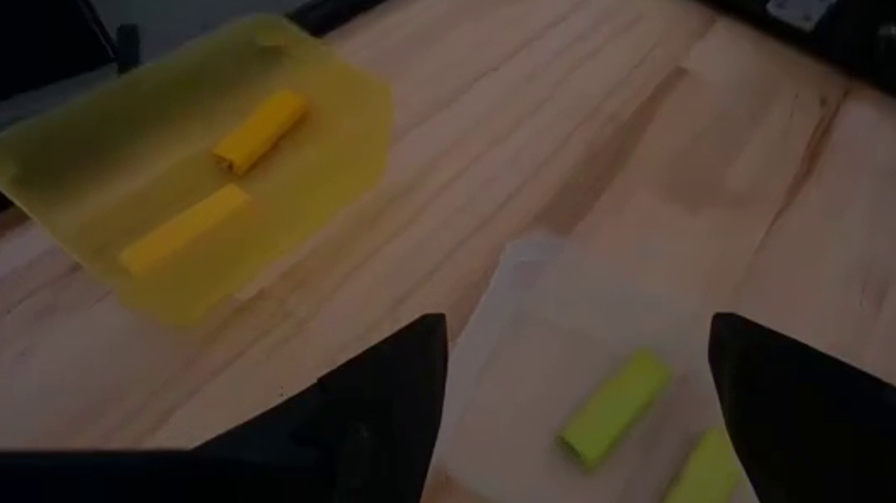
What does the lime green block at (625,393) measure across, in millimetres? 25 mm
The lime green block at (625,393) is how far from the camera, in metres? 0.303 m
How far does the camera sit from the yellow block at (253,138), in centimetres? 36.9 cm
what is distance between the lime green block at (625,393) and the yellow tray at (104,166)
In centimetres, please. 34.2 cm
